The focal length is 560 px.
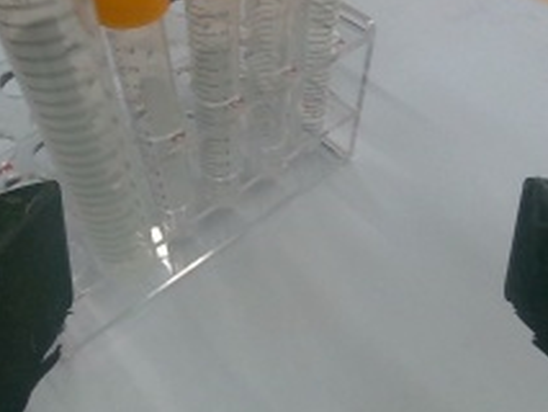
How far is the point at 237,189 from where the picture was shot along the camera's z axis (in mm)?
224

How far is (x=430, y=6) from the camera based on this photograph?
0.345 meters

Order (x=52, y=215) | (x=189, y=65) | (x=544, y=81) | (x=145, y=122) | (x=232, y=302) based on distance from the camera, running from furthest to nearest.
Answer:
(x=544, y=81) > (x=232, y=302) > (x=189, y=65) > (x=145, y=122) > (x=52, y=215)

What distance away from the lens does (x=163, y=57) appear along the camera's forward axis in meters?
0.159

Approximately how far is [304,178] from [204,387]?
0.104 meters

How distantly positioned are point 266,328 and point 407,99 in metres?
0.148

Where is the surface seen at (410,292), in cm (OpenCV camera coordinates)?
(5.4, 3.4, 22.3)

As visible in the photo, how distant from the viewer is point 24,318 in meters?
0.079

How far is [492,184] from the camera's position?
10.16 inches

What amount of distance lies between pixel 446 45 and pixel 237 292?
0.195m

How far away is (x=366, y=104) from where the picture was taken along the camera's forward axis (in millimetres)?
291

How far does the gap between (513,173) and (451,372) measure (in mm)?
106

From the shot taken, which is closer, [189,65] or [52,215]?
[52,215]

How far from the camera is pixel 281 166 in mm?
231

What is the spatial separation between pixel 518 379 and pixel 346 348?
6.1 cm

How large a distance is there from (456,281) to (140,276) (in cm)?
12.6

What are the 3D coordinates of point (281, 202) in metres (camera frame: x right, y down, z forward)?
(0.003, -0.002, 0.248)

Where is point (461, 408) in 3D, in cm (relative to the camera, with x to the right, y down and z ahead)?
(6.5, 7.0, 19.4)

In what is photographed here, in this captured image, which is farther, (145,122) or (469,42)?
(469,42)

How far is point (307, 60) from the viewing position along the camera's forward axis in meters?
0.209

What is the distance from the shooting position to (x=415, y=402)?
0.195 meters

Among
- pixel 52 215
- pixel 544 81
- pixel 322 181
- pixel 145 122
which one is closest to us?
pixel 52 215

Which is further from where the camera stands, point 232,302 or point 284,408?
point 232,302
